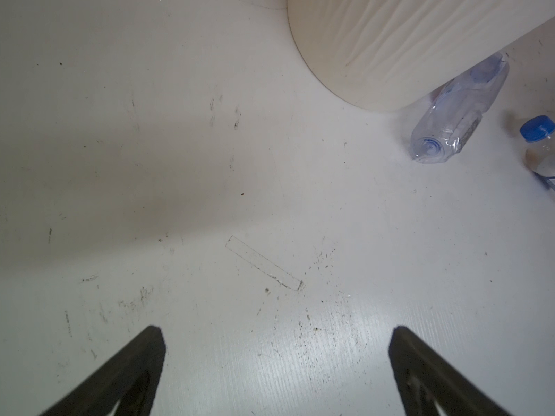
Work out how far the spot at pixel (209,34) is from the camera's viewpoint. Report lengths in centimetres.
24.3 cm.
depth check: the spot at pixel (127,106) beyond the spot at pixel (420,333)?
No.
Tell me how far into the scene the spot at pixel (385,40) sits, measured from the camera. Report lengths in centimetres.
19.5 cm.
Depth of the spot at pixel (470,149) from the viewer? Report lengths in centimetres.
32.0 cm.
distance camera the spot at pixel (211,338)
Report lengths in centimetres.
20.7 cm.
